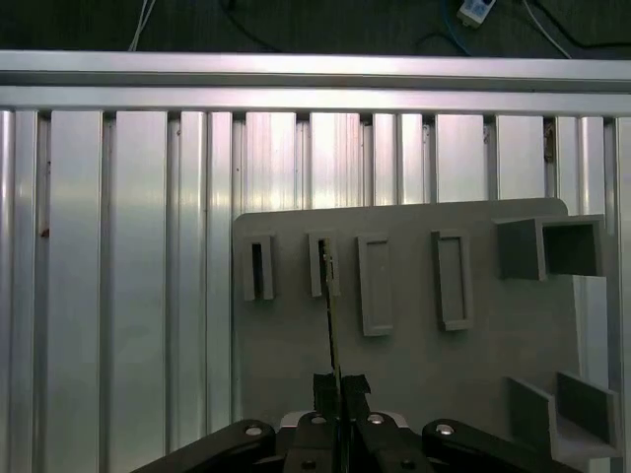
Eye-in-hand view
the surface at x=541, y=277 range from camera (meters)	0.199
the grey holder at x=415, y=364 range from camera (meters)	0.233
the surface at x=272, y=223 range from camera (meters)	0.233
the surface at x=31, y=347 range from camera (meters)	0.234
the surface at x=138, y=96 range from camera (meters)	0.241
